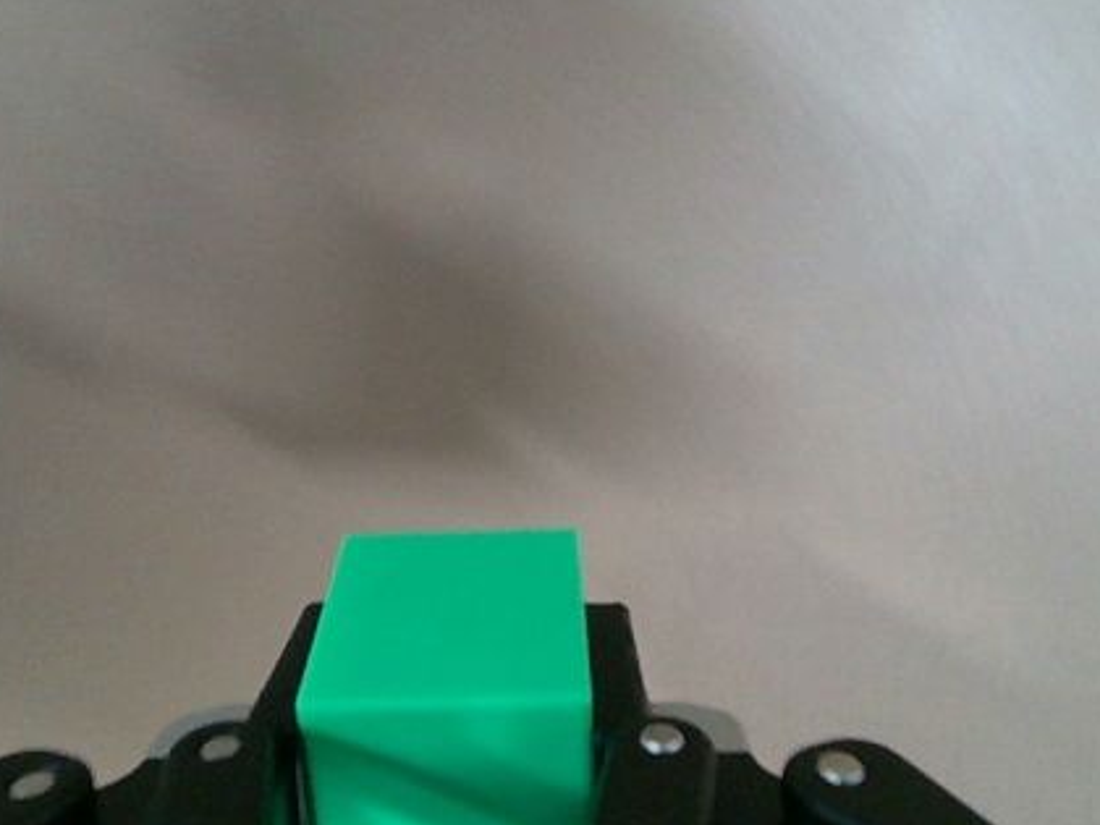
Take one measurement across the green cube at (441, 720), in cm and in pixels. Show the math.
Actual size: about 3.4 cm
Opposite edges: (300, 723), (590, 718)
Size in pixels = sqrt((590 - 300)^2 + (723 - 718)^2) = 290 px
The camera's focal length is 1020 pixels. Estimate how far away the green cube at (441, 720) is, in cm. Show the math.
Distance from the camera = focal length * actual size / size in pixels = 1020 * 3.4 / 290 = 12.0 cm
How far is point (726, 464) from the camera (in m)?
0.214
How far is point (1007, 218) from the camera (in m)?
0.192
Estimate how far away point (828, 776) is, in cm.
10.6
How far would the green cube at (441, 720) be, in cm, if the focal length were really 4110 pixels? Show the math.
Distance from the camera = focal length * actual size / size in pixels = 4110 * 3.4 / 290 = 48.2 cm
